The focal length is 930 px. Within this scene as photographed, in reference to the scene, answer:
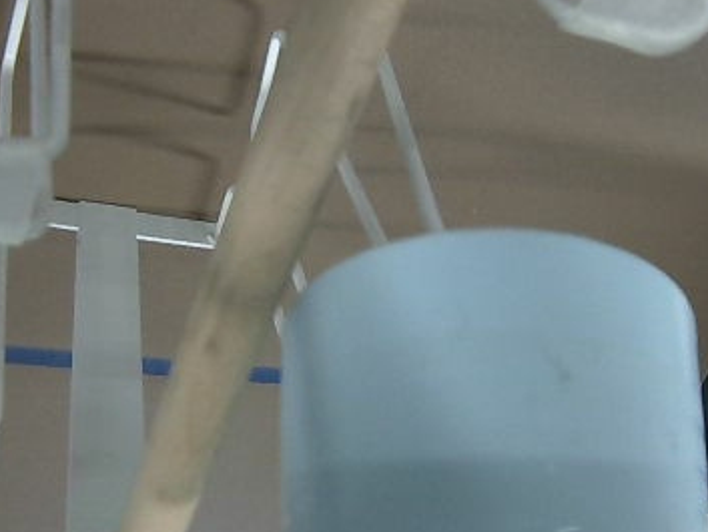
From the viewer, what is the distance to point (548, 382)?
10.9 cm

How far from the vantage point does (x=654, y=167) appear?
1.253ft

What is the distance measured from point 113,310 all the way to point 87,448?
56 millimetres

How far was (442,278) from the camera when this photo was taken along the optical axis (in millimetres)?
114

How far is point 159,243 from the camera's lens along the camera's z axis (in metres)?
0.359

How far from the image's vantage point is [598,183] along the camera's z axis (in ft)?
1.255

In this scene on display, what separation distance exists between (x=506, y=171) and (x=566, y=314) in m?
0.262

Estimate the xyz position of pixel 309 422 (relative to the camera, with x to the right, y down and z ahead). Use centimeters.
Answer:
(-0.6, 2.1, 12.4)

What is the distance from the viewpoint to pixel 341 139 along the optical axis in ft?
0.432

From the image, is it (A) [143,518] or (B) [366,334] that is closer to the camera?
(B) [366,334]

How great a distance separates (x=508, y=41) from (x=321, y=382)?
0.236m

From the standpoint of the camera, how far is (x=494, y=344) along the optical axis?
0.110 m

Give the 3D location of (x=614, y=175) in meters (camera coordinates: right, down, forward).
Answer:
(0.109, -0.038, 0.382)

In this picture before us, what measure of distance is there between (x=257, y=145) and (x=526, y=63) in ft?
0.737

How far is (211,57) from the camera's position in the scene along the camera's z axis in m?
0.311

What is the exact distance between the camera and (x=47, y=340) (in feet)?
1.261

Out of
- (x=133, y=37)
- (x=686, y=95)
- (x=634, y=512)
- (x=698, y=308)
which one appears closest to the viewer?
(x=634, y=512)

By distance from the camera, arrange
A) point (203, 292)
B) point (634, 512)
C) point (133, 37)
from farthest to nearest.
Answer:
1. point (133, 37)
2. point (203, 292)
3. point (634, 512)

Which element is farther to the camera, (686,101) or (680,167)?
(680,167)

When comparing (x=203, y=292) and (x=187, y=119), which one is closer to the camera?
(x=203, y=292)

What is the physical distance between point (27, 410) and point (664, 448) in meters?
0.346

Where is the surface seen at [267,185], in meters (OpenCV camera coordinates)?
(-0.012, -0.012, 0.135)

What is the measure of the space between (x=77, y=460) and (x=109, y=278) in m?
0.076
